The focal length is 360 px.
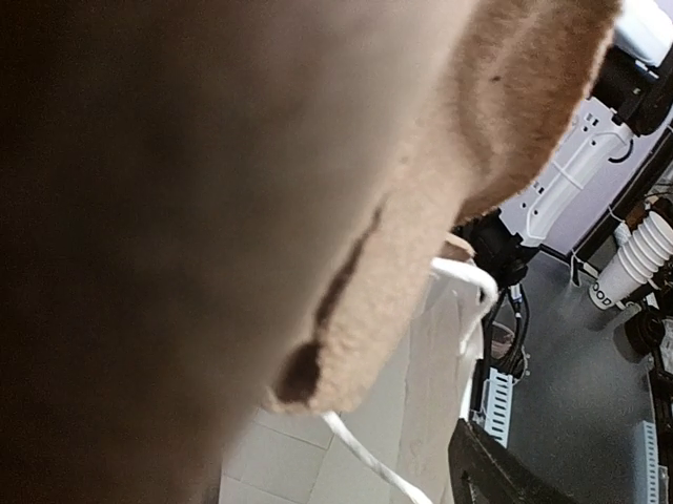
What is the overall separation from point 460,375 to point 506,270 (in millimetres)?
316

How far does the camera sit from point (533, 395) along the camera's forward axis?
0.430m

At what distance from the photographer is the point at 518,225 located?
1.274ft

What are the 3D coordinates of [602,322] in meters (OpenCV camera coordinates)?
(0.538, 0.136, 0.558)

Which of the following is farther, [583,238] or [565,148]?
[583,238]

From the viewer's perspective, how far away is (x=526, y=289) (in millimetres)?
567

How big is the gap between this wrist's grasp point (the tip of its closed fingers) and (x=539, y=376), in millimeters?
494

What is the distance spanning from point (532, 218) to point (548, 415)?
0.929 ft

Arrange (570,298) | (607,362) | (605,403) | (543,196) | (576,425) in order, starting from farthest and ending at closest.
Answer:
(570,298) > (607,362) > (605,403) > (576,425) > (543,196)

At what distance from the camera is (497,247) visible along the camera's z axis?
0.415 meters

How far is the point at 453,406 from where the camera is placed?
0.457 feet

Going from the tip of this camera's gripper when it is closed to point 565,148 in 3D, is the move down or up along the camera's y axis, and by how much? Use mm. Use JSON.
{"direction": "up", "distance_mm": 171}

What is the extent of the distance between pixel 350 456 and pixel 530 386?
285 millimetres

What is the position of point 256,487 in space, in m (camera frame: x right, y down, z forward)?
(-0.071, 0.232, 0.300)

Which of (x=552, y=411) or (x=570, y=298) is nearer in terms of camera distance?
(x=552, y=411)

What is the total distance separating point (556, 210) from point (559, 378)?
28.1 cm

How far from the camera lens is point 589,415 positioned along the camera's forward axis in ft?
1.372

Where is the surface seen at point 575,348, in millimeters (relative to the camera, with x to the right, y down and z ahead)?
(425, 162, 503)

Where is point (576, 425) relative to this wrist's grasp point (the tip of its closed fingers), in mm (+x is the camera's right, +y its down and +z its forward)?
(367, 202, 312)

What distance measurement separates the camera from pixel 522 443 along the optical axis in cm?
37.8

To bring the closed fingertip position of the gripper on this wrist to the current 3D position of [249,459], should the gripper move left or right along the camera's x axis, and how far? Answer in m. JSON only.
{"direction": "left", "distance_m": 0.081}

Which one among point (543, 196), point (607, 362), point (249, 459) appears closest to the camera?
point (249, 459)

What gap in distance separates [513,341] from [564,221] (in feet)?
1.023

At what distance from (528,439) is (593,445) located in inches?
5.50

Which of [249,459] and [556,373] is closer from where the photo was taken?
[249,459]

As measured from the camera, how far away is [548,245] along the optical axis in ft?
2.192

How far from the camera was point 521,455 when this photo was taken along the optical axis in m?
0.367
